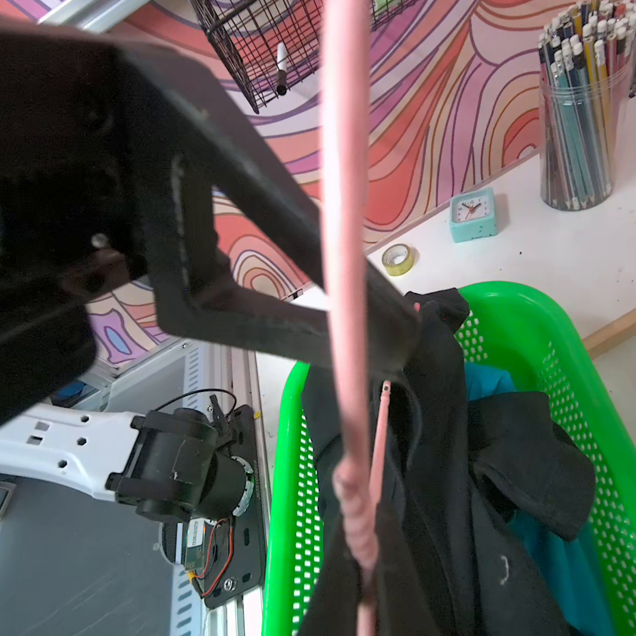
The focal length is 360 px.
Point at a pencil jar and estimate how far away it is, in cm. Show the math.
Pixel: (584, 96)
Edge pixels: (575, 210), (587, 57)
Span in pixels = √((587 − 575)² + (210 − 57)²) = 153 px
Actual span ≈ 16.2 cm
Distance from the camera = focal length × actual span / span in pixels = 360 × 16.2 / 153 = 38.1 cm
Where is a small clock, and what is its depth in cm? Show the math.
Pixel: (471, 215)
Edge pixels: (449, 219), (495, 210)
Span in pixels = √((495 − 449)² + (219 − 210)²) = 47 px
Actual span ≈ 6.2 cm
Distance from the camera = focal length × actual span / span in pixels = 360 × 6.2 / 47 = 47.5 cm
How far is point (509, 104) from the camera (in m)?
0.545
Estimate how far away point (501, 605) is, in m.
0.169
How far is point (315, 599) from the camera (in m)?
0.064
